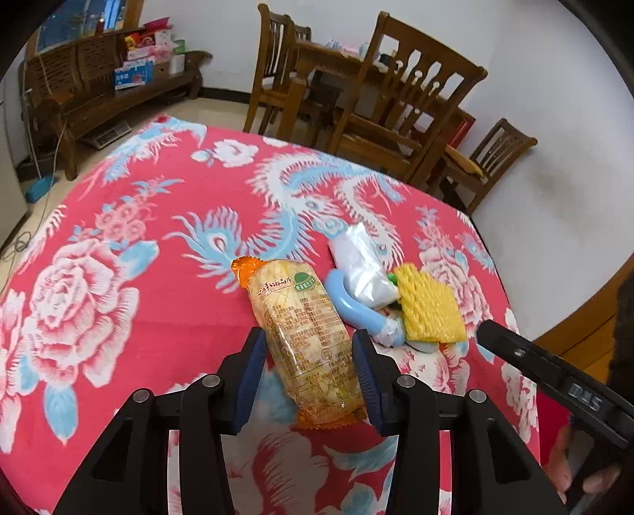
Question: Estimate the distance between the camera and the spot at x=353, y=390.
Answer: 111 mm.

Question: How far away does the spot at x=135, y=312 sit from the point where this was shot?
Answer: 124 mm.

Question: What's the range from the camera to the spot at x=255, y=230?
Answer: 198 mm.

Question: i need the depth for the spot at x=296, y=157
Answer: 301 mm.

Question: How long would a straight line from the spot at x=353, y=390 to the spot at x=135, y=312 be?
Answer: 138 mm.

